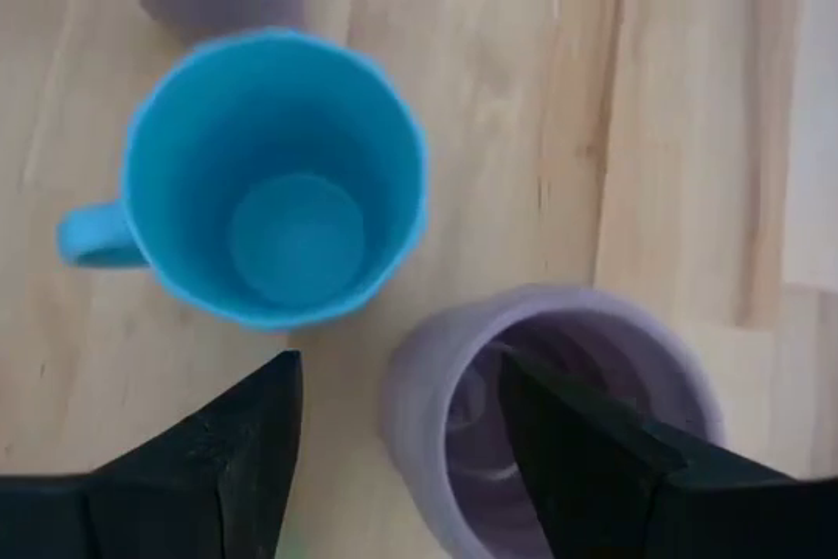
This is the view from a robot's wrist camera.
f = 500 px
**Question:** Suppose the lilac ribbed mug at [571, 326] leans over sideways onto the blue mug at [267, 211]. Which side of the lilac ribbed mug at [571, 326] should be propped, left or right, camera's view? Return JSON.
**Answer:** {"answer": "left"}

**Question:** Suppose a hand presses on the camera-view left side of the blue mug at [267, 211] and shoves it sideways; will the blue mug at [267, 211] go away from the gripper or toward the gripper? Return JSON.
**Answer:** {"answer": "toward the gripper"}

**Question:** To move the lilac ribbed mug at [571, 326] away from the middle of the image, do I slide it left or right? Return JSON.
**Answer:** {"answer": "right"}

